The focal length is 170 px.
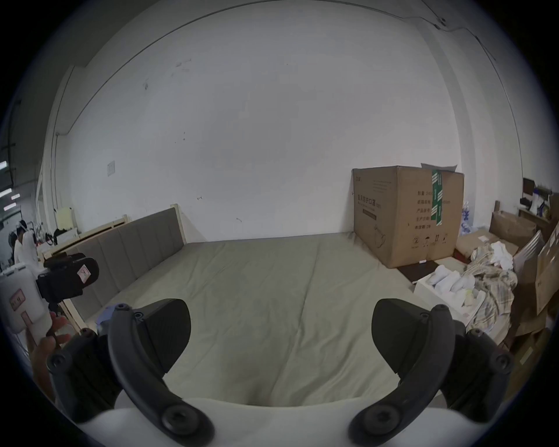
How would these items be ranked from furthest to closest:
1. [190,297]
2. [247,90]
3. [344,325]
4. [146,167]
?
[146,167] → [247,90] → [190,297] → [344,325]

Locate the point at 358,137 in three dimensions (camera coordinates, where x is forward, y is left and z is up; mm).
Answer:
(1063, -607, 661)

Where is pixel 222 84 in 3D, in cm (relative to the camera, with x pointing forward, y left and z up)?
(101.7, 47.7, 117.4)

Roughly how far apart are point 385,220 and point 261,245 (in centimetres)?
82.3

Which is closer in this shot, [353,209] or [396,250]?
[396,250]

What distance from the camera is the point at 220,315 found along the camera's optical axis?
1.730 feet

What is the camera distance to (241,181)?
1238 mm

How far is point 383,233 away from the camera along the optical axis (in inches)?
29.41

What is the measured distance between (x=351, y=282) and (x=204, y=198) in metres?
1.238

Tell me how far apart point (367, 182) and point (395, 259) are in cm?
49.2

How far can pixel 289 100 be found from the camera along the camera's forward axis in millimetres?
1033

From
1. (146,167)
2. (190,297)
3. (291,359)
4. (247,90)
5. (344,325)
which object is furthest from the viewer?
(146,167)

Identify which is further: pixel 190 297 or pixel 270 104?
pixel 270 104

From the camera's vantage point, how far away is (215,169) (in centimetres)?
122.6

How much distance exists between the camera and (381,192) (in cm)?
73.8

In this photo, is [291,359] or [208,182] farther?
[208,182]

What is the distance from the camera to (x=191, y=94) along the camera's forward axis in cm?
104.4

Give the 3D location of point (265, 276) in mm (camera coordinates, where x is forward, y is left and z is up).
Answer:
(778, 65, -258)

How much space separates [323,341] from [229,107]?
60.78 inches

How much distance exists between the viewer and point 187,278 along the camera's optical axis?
0.788m

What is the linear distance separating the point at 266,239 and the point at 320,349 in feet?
3.187

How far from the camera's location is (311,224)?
1.280 metres

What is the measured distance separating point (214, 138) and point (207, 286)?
109.8 cm
